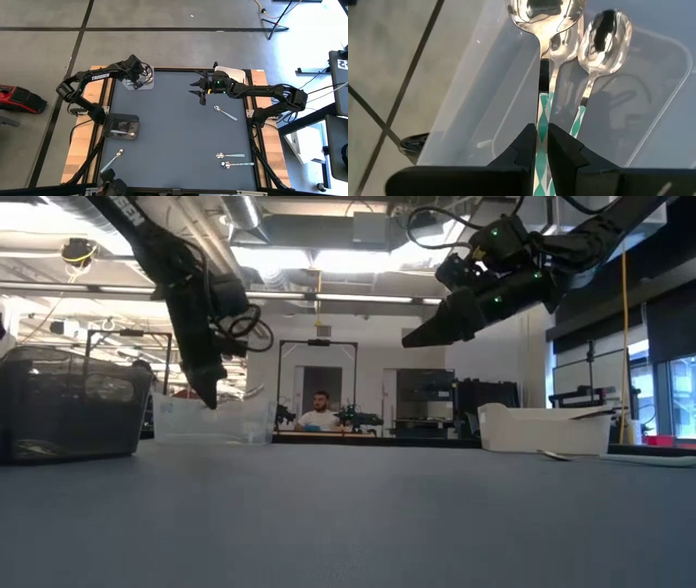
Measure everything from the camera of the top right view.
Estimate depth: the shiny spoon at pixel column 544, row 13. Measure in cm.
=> 10.6 cm
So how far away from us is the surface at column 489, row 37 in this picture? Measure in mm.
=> 191 mm
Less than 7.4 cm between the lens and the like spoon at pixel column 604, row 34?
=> Nope
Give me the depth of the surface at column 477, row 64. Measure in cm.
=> 19.6 cm
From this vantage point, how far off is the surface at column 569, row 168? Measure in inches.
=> 2.5 in
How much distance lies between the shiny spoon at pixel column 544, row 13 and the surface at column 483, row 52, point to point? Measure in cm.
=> 10.5 cm
